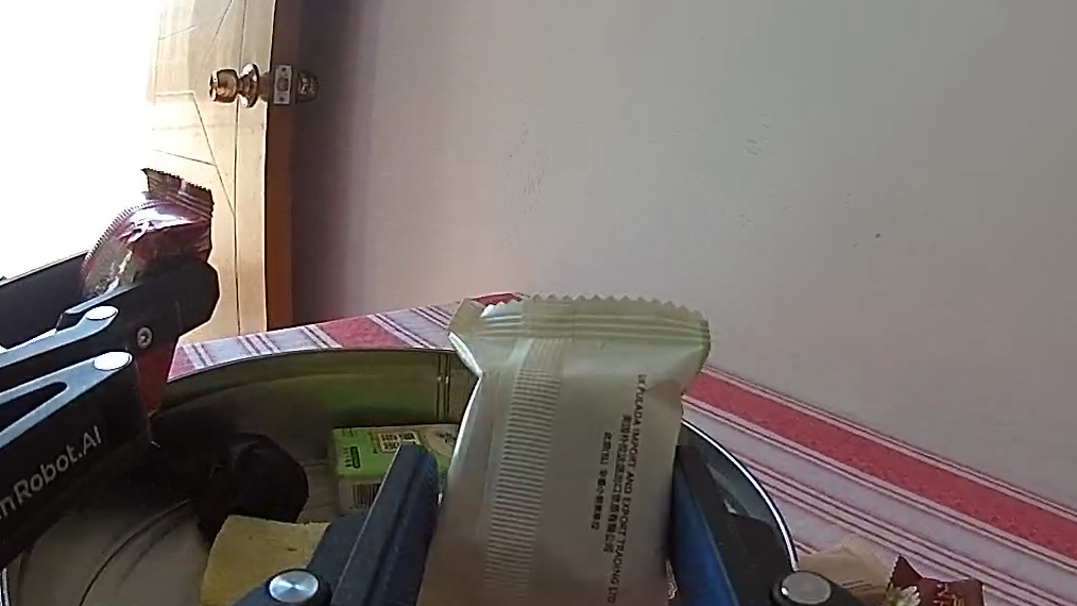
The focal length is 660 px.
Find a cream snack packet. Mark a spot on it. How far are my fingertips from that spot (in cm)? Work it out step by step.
Where the fingertips would meet: pixel (548, 469), depth ≈ 12.9 cm
Cream snack packet: pixel (545, 574), depth ≈ 10.1 cm
Forward = object depth - fingertip depth = 10.1 - 12.9 = -2.8 cm
Right of the fingertips ≈ -0.1 cm
Down from the fingertips ≈ 1.0 cm
Total distance = sqrt(forward^2 + right^2 + down^2) = sqrt((-2.8)^2 + (-0.1)^2 + 1.0^2) = 3.0 cm
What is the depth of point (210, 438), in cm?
26.5
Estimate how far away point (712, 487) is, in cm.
10.1
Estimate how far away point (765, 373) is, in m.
0.481
